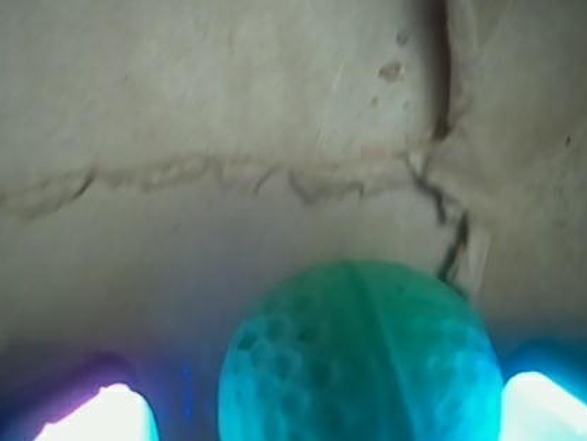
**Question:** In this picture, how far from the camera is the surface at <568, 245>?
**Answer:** 0.082 m

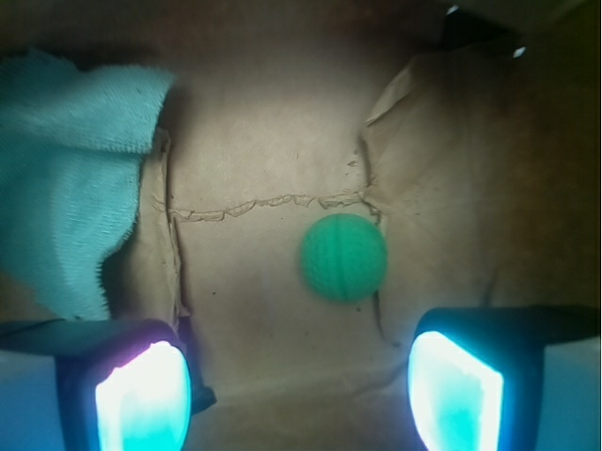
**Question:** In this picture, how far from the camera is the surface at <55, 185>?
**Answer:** 0.142 m

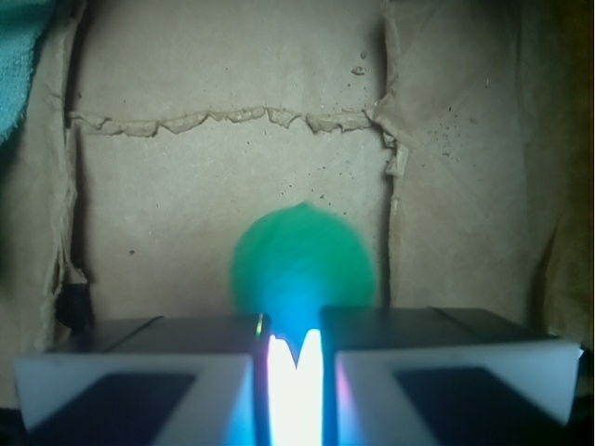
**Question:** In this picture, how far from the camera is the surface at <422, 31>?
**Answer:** 0.095 m

